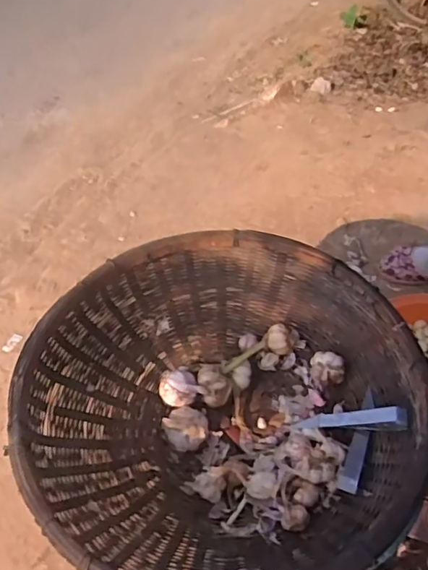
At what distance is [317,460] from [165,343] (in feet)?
0.856

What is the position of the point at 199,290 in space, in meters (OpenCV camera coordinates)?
(-0.019, 0.007, 0.707)

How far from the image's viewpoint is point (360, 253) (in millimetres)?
1128

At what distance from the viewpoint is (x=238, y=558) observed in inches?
19.23

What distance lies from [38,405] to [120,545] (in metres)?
0.174

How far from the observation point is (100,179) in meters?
1.619

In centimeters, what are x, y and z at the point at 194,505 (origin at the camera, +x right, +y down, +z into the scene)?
(-2.1, 24.1, 55.0)

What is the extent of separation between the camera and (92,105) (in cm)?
190.1

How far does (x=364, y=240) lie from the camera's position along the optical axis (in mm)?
1145

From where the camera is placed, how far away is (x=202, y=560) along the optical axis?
49.5 centimetres

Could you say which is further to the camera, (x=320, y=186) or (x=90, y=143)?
(x=90, y=143)

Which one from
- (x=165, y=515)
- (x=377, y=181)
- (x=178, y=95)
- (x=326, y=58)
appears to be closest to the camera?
(x=165, y=515)

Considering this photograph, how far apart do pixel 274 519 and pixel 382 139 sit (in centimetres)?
105.6

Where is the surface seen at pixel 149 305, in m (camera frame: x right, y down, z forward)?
(-0.087, 0.028, 0.693)

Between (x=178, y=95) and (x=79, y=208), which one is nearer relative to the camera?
(x=79, y=208)

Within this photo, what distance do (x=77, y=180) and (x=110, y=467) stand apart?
4.083 ft

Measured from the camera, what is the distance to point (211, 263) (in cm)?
70.6

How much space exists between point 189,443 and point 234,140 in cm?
115.5

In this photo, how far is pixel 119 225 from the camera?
4.706ft

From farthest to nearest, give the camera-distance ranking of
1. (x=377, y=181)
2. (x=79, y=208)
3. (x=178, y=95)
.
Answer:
(x=178, y=95) → (x=79, y=208) → (x=377, y=181)

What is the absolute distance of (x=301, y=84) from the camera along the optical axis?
1613 millimetres

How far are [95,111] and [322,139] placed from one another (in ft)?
2.956

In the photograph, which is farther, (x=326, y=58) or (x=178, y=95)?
(x=178, y=95)
